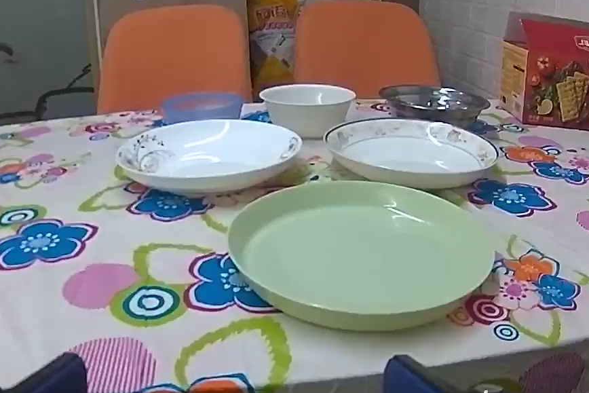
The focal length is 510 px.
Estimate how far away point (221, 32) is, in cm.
108.5
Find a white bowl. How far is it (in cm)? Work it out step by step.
Position in the image: (309, 109)
Opposite edges: (268, 108), (347, 113)
Apparent span = sqrt((347 - 268)^2 + (113 - 108)^2) = 79 px
Real span ≈ 9.1 cm
Depth = focal length * real span / apparent span = 510 * 9.1 / 79 = 58.7 cm
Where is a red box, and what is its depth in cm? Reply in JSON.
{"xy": [573, 75], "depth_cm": 58.6}
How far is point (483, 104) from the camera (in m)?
0.569
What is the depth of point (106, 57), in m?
1.114
